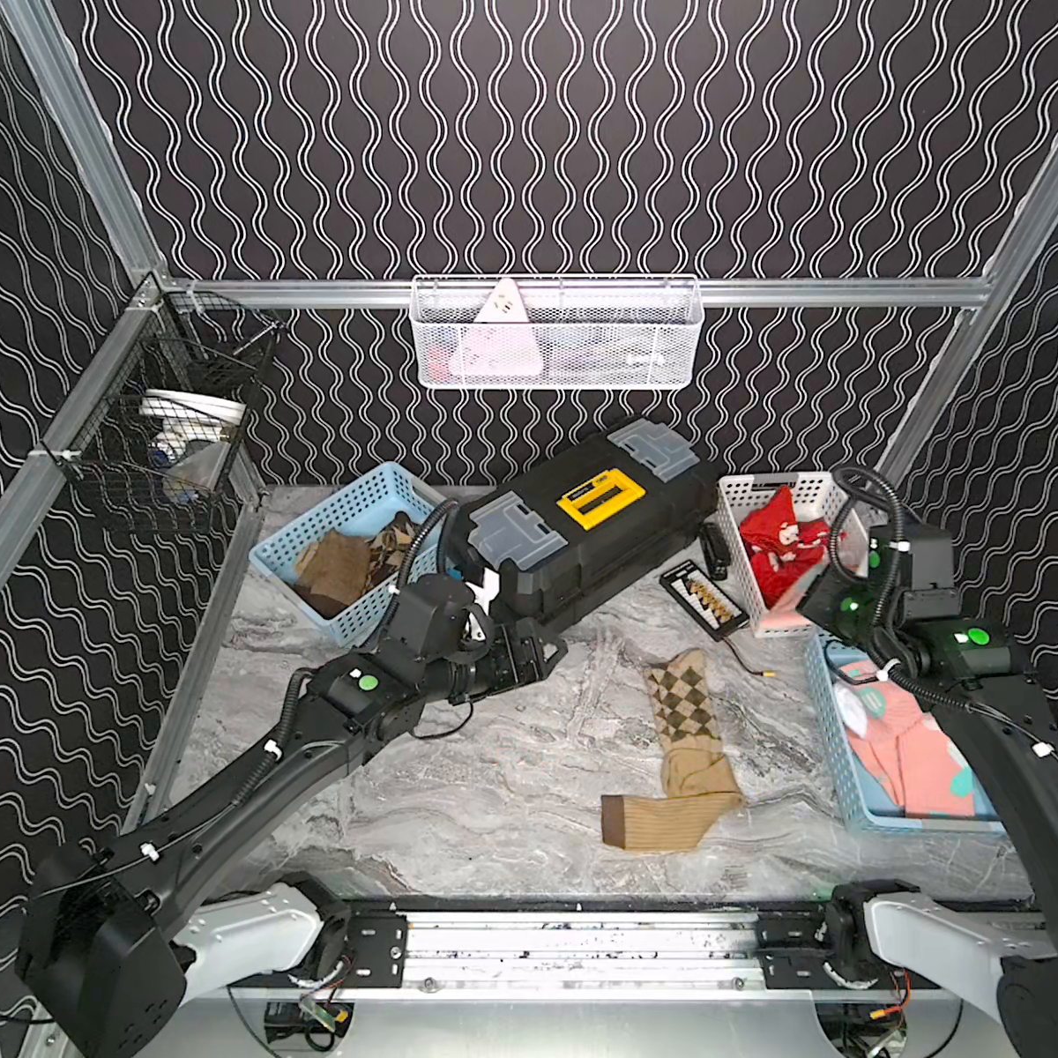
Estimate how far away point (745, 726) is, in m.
0.939
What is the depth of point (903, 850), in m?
0.833
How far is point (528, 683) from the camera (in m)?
0.675
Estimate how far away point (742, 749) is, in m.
0.919
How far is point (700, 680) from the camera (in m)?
0.972
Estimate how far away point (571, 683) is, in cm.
98.4
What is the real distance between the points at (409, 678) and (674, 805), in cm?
45.4
